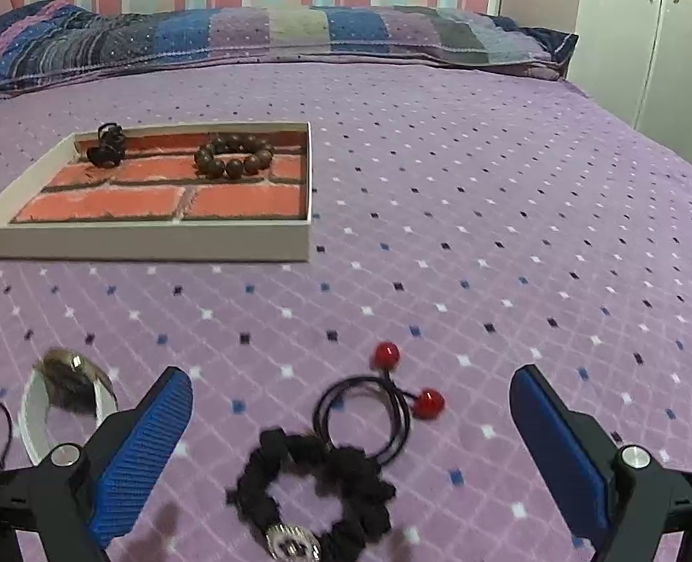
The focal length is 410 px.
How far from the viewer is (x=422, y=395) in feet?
0.693

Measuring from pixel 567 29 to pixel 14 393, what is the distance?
1.588m

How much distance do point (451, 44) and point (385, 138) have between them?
76.7cm

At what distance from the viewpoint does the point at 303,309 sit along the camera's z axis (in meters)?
0.275

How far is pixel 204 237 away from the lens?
29.5cm

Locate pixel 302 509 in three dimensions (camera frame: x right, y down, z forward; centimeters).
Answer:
(-1.9, 10.4, 16.6)

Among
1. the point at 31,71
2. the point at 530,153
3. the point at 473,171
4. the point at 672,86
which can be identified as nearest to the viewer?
the point at 473,171

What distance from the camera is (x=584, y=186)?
474 mm

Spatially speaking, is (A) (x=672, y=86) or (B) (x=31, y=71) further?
(A) (x=672, y=86)

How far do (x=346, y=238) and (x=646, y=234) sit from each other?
353 millimetres

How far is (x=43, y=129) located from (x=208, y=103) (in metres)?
0.332

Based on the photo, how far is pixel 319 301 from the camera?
0.281 meters

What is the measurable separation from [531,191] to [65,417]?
493 millimetres

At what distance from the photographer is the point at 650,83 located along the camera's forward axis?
3.724 feet

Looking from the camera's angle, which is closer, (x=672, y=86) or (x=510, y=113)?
(x=510, y=113)

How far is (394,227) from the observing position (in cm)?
36.5

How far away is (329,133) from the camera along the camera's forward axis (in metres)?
0.543

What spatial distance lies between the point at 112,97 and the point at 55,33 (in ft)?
2.425

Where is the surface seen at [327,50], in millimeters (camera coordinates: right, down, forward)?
(-51, -617, 987)

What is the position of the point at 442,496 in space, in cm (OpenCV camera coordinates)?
(4.6, 10.3, 17.3)

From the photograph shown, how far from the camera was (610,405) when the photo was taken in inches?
8.36

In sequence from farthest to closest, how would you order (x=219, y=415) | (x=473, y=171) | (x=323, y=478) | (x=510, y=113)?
(x=510, y=113) > (x=473, y=171) > (x=219, y=415) > (x=323, y=478)

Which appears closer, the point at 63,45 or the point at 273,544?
the point at 273,544
